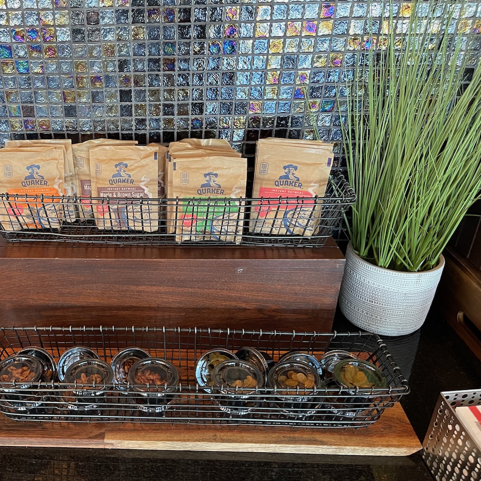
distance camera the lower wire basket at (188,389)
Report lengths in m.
Around 0.718 metres.
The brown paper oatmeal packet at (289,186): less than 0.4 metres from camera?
No
